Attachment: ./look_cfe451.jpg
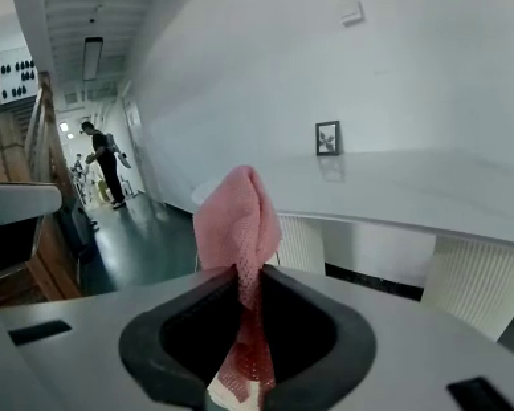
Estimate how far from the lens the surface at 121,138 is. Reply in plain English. The surface at 121,138 is at a depth of 3.64 meters.
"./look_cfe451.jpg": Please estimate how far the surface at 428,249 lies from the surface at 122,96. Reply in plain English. The actual distance between the surface at 428,249 and the surface at 122,96 is close to 4.50 meters.
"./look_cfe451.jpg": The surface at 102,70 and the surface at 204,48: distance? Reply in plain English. A straight line from the surface at 102,70 to the surface at 204,48 would be 2.62 meters long.
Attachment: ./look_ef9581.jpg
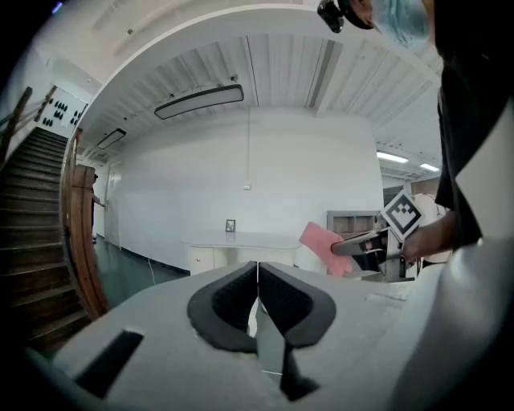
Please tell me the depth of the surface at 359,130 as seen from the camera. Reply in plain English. From where the picture was taken, the surface at 359,130 is about 1.40 meters away.
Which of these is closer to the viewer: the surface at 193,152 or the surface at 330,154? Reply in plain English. From the camera's viewpoint, the closer of the surface at 193,152 and the surface at 330,154 is the surface at 330,154.
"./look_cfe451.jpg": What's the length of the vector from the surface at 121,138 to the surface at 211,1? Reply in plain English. The surface at 211,1 lies at a distance from the surface at 121,138 of about 3.82 meters.
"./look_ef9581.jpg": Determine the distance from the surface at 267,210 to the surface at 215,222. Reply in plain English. The distance separating the surface at 267,210 and the surface at 215,222 is roughly 0.70 meters.
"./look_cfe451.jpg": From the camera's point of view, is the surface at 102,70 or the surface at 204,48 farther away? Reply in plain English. Between the surface at 102,70 and the surface at 204,48, the one that lies farther from the camera is the surface at 102,70.
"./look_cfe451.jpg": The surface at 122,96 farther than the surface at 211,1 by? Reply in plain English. The additional distance from the camera to the surface at 122,96, beyond the surface at 211,1, is 2.02 meters.
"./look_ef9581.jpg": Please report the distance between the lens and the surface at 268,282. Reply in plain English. The surface at 268,282 sits 0.09 meters from the camera.
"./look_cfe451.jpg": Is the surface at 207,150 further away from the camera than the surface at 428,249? yes
